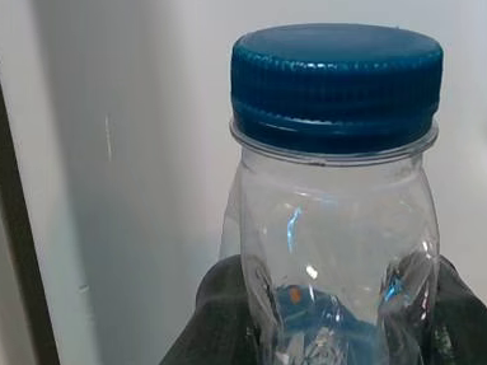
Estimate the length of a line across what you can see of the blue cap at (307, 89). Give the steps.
Physical size ≈ 2.7 cm
Opposite edges: (232, 89), (439, 89)
Apparent size = 439 - 232 = 207 px
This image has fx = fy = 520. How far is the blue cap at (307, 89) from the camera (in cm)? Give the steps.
Distance = focal length * physical size / apparent size = 520 * 2.7 / 207 = 6.8 cm
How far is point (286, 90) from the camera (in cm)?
6.3
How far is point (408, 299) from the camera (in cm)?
7.3
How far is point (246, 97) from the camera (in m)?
0.068
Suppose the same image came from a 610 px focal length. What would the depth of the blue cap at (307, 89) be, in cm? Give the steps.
Distance = focal length * physical size / apparent size = 610 * 2.7 / 207 = 8.0 cm
